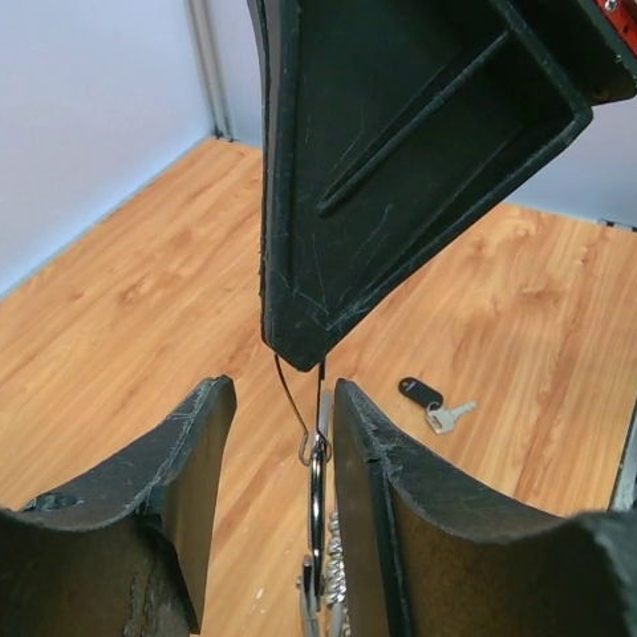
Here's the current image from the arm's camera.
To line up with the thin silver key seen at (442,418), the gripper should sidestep right.
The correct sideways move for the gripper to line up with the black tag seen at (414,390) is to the right.
